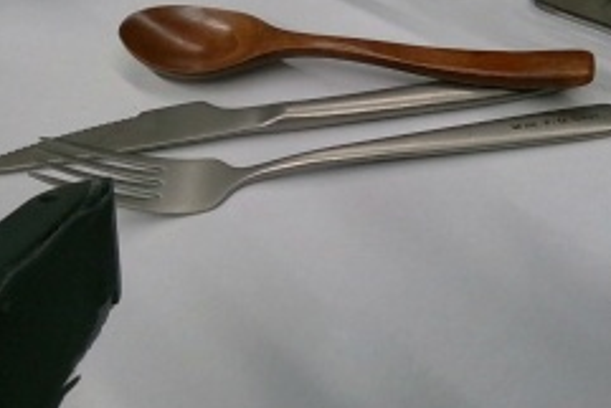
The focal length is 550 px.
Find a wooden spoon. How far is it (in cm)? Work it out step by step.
Pixel: (193, 41)
Endpoints: (122, 41), (586, 52)
Size in the image = √((586 - 122)² + (52 - 41)²) = 464 px
Real size ≈ 17.5 cm
Distance from the camera = focal length · real size / size in the image = 550 · 17.5 / 464 = 20.7 cm
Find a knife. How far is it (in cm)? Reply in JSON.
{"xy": [196, 122], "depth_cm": 20.4}
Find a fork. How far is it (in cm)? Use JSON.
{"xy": [166, 186], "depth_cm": 18.9}
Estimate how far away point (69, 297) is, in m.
0.072
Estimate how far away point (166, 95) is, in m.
0.223
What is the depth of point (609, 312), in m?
0.141
